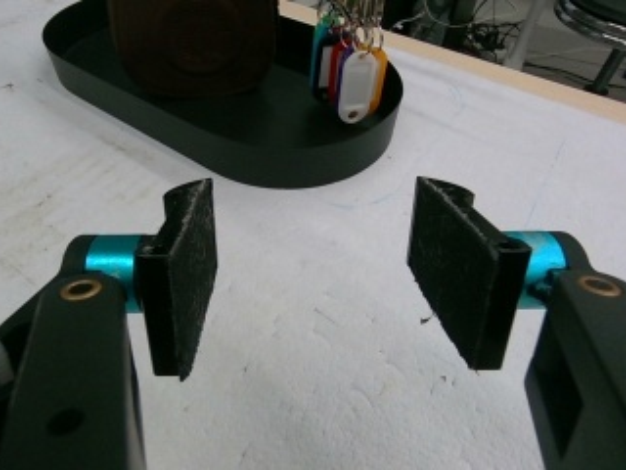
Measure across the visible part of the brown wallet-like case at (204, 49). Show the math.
Real size: about 10.8 cm
Edge pixels: (116, 49), (274, 49)
Apparent size = 274 - 116 = 158 px
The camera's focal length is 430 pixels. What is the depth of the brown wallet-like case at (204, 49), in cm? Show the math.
Depth = focal length * real size / apparent size = 430 * 10.8 / 158 = 29.4 cm
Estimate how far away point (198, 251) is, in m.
0.10
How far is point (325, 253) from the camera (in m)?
0.22
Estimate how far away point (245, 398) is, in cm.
17.2
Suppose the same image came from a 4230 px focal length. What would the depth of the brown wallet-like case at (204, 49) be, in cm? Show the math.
Depth = focal length * real size / apparent size = 4230 * 10.8 / 158 = 289.1 cm
